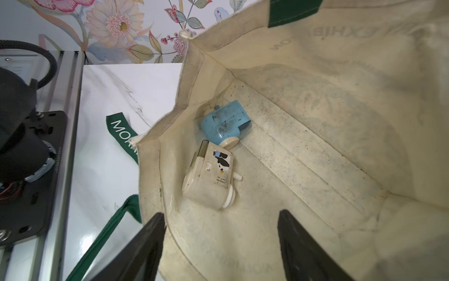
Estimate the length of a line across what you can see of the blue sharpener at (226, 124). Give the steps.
True size ≈ 6.8 cm
Opposite edges: (213, 111), (239, 138)
Size in the image = √((239 - 213)² + (138 - 111)²) = 37 px
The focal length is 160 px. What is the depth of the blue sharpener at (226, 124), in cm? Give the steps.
Distance = focal length · true size / size in the image = 160 · 6.8 / 37 = 29.4 cm
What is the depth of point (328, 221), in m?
0.266
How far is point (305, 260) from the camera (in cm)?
6.2
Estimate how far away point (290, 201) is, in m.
0.286
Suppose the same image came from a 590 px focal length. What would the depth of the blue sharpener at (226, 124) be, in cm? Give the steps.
Distance = focal length · true size / size in the image = 590 · 6.8 / 37 = 108.4 cm
